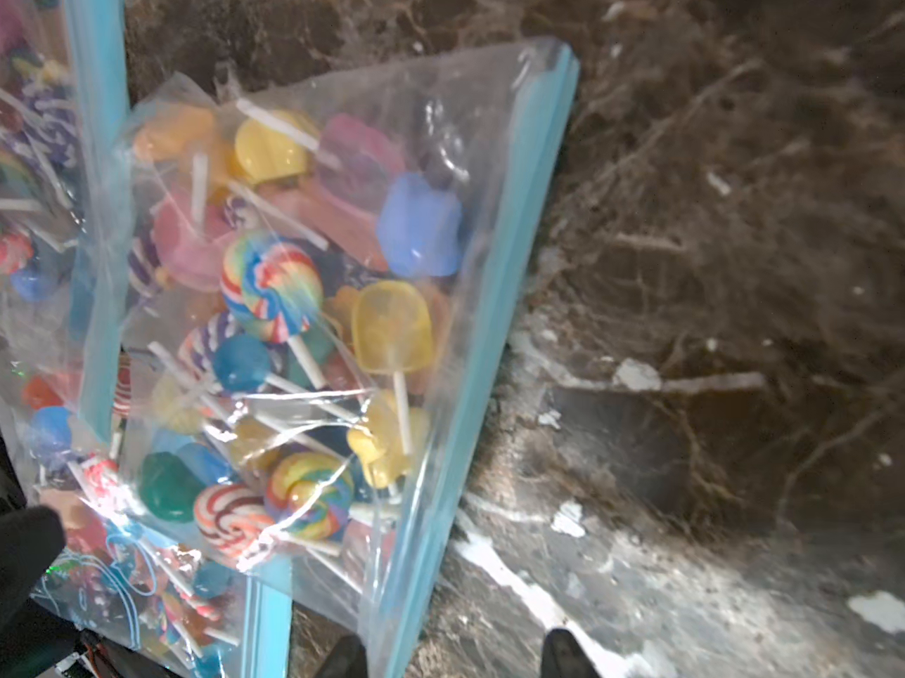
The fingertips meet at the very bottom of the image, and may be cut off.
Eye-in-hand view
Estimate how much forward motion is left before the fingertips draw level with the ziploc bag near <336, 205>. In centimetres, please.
About 5.3 cm along the axis.
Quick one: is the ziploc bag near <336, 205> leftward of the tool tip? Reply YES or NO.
YES
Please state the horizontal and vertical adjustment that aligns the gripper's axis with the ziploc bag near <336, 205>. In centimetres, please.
It's 2.8 cm to the left and 7.4 cm up.
